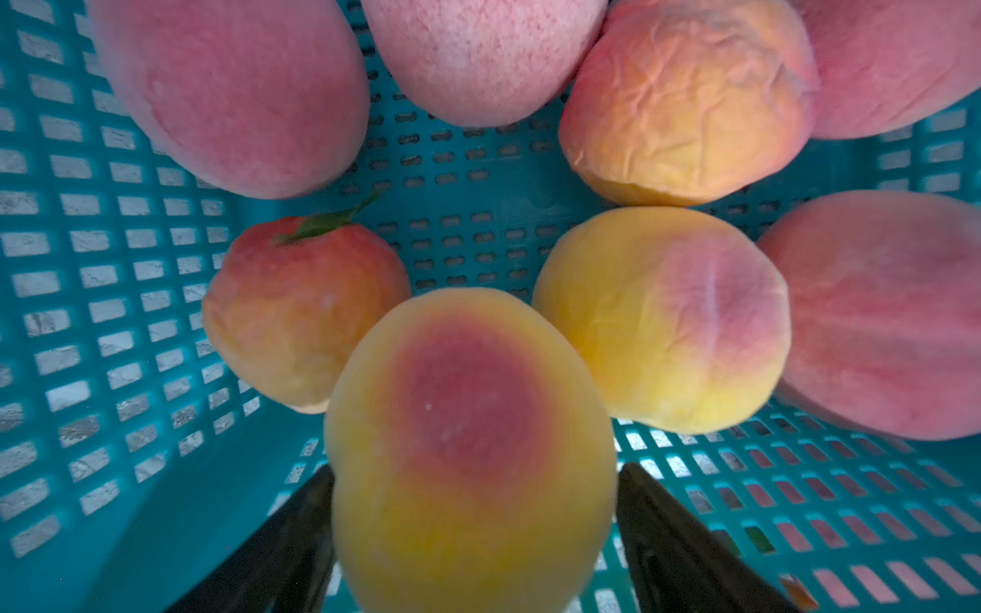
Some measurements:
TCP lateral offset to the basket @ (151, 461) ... Left: 5 inches
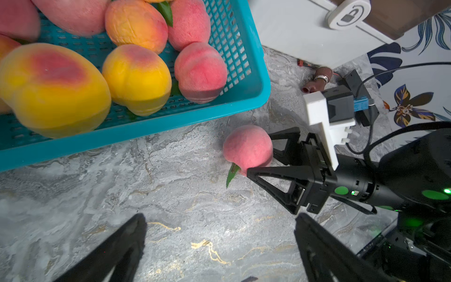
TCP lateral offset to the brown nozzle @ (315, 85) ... Right: 9 inches
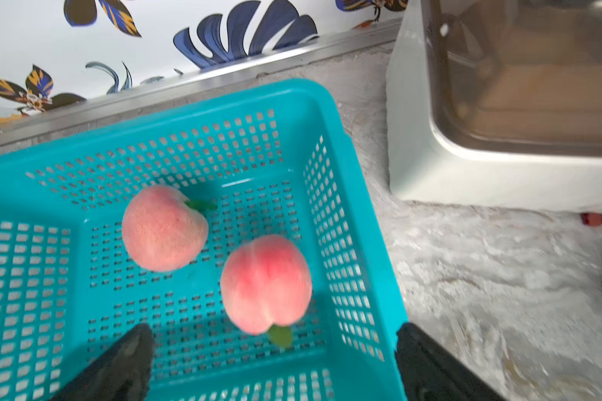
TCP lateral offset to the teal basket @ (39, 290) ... Left: 9 inches
